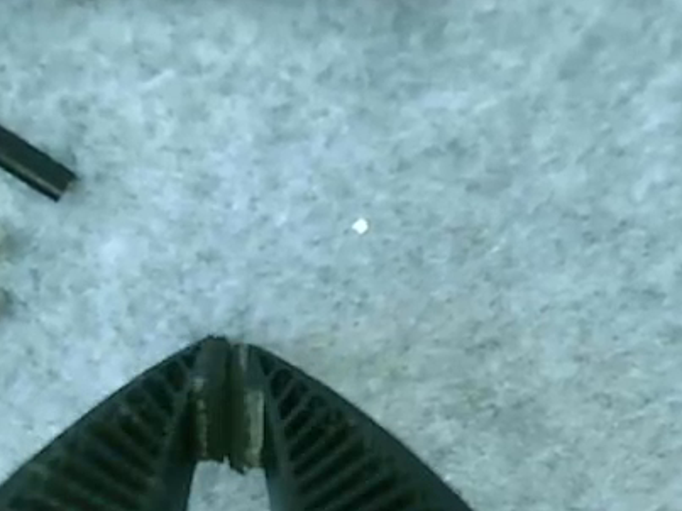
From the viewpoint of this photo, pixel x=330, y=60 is 10 cm away.
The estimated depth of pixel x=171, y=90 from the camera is 10 cm.
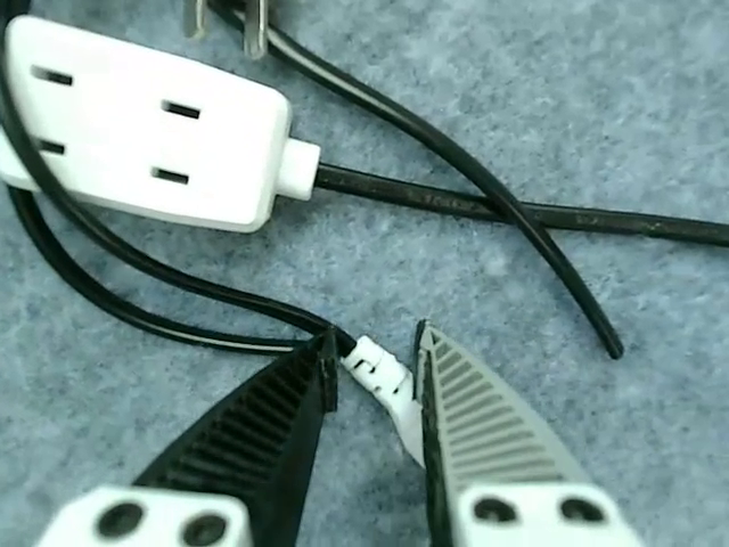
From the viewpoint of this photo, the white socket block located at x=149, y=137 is 9 cm away.
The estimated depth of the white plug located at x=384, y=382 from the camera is 12 cm.
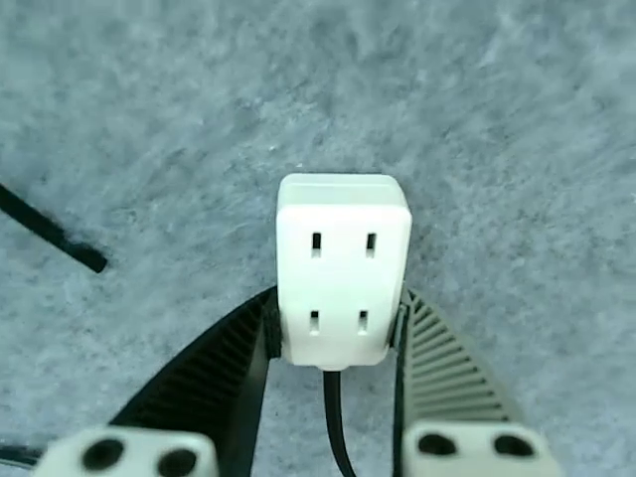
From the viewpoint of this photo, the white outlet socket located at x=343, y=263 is 11 cm away.
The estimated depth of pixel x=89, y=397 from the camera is 16 cm.
